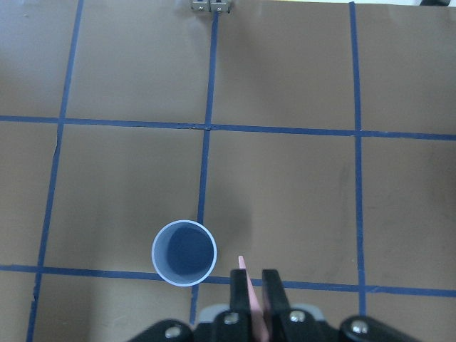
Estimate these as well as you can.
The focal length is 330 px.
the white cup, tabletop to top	9.6 cm.
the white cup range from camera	50.2 cm.
